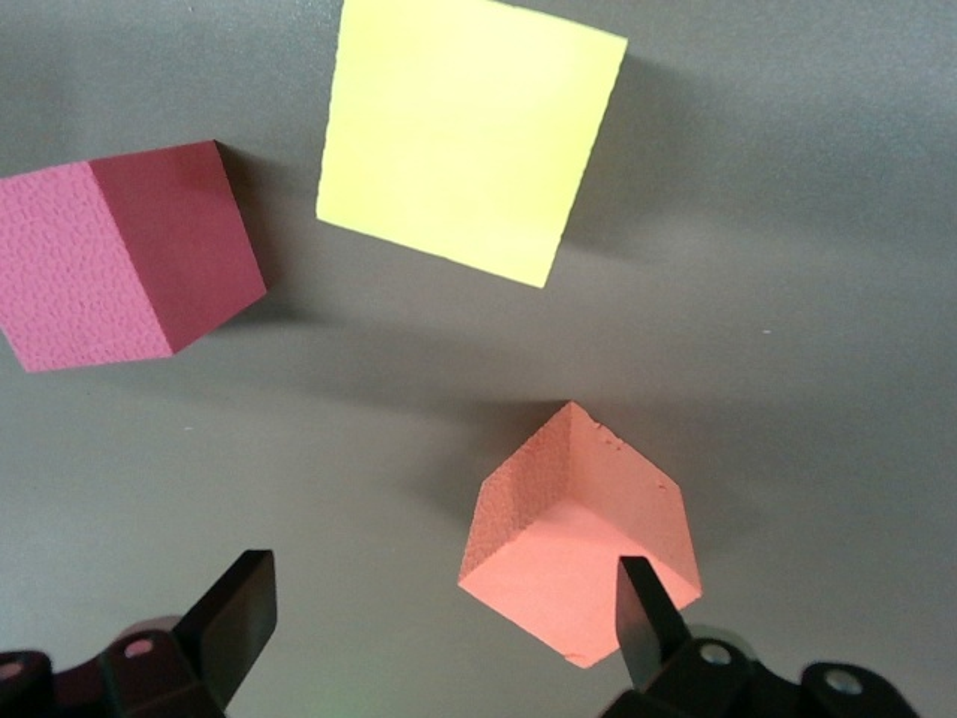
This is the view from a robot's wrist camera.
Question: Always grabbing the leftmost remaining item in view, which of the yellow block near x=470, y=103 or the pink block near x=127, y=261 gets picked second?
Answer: the yellow block

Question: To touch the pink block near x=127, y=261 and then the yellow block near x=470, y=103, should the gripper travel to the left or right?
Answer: right

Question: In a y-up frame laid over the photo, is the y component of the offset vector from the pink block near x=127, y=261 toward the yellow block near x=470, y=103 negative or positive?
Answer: positive

